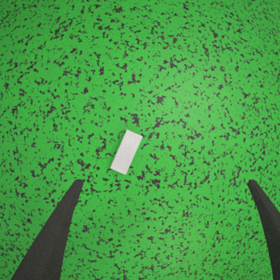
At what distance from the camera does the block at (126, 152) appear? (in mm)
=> Roughly 219 millimetres.
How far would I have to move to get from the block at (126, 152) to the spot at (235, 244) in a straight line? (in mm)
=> Approximately 260 millimetres.
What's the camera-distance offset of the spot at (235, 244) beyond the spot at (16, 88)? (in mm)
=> Depth difference is 43 millimetres.
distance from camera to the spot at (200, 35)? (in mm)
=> About 236 millimetres.
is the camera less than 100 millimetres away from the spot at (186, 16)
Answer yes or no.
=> No
